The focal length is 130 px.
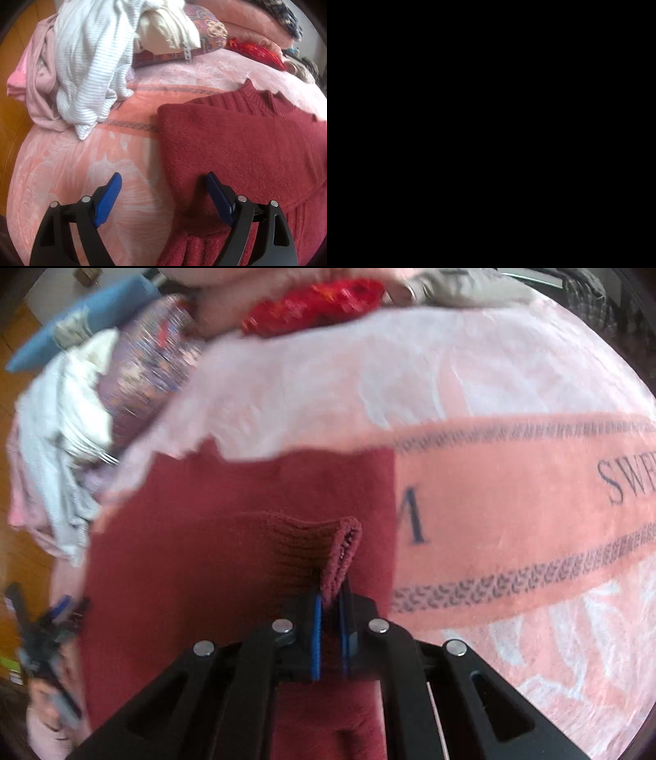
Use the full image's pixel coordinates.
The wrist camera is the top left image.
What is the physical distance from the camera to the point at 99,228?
117mm

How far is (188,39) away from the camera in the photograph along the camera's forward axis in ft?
0.620

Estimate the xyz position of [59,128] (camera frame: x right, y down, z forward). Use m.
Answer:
(-0.250, -0.026, 0.228)

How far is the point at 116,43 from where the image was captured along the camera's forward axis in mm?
143

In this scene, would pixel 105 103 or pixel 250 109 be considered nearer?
pixel 250 109

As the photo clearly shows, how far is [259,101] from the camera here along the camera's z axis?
0.180 metres

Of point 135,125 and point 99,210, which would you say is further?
point 135,125

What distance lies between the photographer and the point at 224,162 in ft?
0.403

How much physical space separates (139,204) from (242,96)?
24.2 centimetres

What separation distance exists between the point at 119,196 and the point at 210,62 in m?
0.410

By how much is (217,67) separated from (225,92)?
0.153m

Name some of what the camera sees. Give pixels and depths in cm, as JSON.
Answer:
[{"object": "pink blanket", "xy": [81, 164], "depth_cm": 18.2}, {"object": "red sweater", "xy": [245, 147], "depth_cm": 12.7}]

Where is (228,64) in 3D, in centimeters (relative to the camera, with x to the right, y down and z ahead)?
(20.6, -23.3, 30.2)

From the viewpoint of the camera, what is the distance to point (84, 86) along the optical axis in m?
0.154

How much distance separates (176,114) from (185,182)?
9.1 centimetres

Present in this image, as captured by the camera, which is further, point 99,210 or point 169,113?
point 169,113

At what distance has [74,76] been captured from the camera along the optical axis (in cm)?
17.3

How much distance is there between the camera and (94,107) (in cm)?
18.7
